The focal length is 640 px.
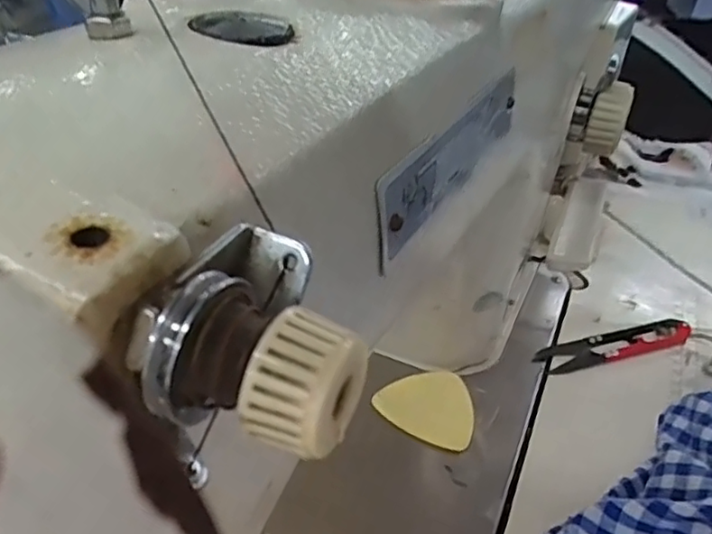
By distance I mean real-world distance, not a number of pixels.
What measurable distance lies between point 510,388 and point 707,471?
0.423 feet

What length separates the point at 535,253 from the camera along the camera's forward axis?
496mm

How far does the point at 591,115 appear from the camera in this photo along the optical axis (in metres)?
0.35

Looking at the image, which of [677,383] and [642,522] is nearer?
[642,522]

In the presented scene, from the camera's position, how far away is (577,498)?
0.34m

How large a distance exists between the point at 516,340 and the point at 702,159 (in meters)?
0.35

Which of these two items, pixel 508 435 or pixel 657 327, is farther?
pixel 657 327

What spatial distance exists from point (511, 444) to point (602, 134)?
0.18 meters

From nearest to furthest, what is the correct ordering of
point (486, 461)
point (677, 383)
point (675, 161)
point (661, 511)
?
point (661, 511), point (486, 461), point (677, 383), point (675, 161)

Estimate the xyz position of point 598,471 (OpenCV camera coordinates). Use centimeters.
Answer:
(13.2, 11.1, 34.6)

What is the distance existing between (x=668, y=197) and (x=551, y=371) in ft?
0.95

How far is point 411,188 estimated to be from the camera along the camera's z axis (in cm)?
14.2

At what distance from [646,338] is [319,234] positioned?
336 millimetres

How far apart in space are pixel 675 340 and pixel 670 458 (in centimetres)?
16.2

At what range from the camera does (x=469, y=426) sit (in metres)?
0.34

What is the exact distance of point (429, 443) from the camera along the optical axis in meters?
0.33

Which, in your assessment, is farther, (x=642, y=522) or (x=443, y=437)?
(x=443, y=437)

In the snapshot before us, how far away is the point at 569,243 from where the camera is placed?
361 millimetres

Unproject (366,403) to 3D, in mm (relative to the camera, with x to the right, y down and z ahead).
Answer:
(6, 73, 341)

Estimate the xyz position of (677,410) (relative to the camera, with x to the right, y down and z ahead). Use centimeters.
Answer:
(14.9, 6.7, 29.5)

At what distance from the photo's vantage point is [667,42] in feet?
3.10

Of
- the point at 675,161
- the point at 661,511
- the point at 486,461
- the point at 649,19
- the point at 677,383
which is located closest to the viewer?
the point at 661,511

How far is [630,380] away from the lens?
38.1 centimetres
